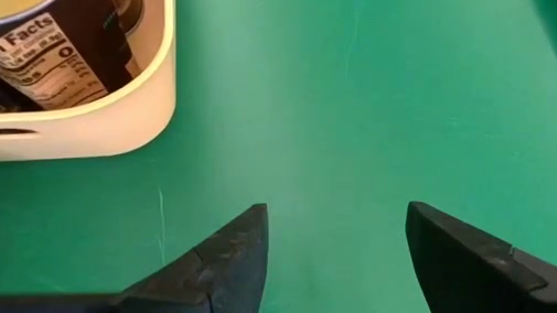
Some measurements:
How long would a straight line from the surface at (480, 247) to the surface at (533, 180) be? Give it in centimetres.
around 18.4 centimetres
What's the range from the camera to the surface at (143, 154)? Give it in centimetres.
around 19.6 centimetres
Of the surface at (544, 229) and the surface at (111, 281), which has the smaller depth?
the surface at (111, 281)
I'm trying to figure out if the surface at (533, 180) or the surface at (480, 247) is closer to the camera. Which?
the surface at (480, 247)
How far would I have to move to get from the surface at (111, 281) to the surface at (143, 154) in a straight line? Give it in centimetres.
around 6.5 centimetres
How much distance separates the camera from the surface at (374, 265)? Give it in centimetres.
around 18.9 centimetres
